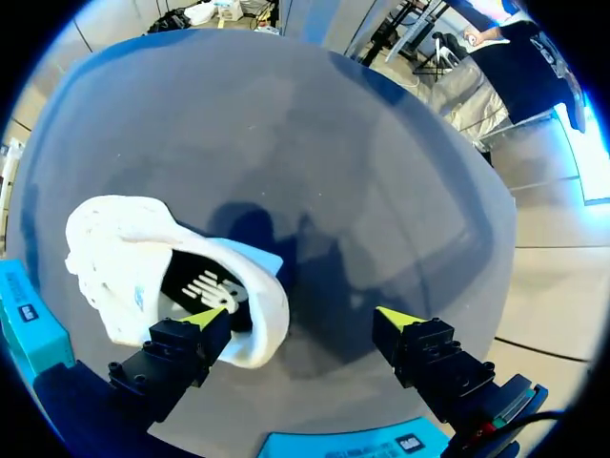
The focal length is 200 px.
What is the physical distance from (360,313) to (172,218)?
25.0 centimetres

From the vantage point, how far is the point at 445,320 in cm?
26.7

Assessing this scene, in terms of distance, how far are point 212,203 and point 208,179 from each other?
2.9 centimetres

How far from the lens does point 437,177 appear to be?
0.27 m

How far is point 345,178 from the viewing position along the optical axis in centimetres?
23.7

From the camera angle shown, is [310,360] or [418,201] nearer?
[310,360]

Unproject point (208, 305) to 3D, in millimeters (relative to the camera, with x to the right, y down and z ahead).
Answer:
(-86, 65, 160)

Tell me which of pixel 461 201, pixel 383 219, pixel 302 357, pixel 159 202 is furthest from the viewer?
pixel 461 201

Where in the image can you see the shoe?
[152, 267]

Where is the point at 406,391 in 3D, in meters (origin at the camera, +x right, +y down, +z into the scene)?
(0.189, 0.289, 0.247)

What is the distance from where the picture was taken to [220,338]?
9.6cm

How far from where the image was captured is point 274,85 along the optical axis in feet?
0.74

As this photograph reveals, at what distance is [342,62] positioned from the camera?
0.25 metres

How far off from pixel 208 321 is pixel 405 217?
0.26 meters

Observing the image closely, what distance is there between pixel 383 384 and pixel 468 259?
0.27 meters

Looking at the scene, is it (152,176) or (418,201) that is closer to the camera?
(152,176)

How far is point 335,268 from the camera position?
9.02 inches

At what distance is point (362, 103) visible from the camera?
25.1 cm
